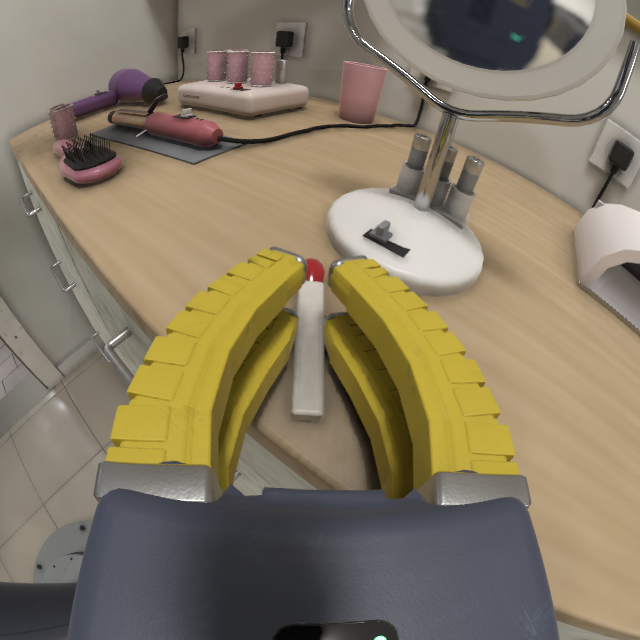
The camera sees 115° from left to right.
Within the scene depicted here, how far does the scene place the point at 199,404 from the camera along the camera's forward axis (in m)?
0.07

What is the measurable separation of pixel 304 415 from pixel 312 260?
9.7cm

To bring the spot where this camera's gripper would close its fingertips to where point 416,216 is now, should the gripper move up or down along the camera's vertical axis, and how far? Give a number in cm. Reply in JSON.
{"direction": "up", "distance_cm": 6.4}

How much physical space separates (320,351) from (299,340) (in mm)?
11

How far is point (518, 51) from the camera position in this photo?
0.11m

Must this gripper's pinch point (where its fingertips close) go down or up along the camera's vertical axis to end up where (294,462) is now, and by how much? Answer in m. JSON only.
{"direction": "down", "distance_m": 0.071}

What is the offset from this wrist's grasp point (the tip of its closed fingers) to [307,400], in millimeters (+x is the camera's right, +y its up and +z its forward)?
(-2, -43, -17)

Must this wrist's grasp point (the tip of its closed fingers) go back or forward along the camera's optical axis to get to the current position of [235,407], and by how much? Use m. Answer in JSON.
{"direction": "back", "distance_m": 0.042}

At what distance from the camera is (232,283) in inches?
4.22

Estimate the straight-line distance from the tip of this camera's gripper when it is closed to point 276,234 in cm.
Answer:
8.9

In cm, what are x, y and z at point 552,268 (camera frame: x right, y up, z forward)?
(22.3, 4.9, 24.7)

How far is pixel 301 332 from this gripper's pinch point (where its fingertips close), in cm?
1.8

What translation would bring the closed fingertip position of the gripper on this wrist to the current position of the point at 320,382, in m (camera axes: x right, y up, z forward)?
(0.003, -0.037, -0.010)

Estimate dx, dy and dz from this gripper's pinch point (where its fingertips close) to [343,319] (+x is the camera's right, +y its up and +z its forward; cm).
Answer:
(1.4, -1.0, 0.3)

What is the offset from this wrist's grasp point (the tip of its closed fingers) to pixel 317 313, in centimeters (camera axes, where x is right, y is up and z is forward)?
(0.2, -0.7, 1.5)

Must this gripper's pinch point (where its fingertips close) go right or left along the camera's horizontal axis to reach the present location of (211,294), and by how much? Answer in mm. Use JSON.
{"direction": "left", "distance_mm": 33}

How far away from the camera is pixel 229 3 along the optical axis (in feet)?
1.62

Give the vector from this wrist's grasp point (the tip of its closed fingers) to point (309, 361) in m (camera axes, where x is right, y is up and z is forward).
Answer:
(-0.002, -0.029, -0.004)

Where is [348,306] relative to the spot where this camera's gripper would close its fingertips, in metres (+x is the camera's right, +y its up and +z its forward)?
(0.014, -0.005, -0.022)
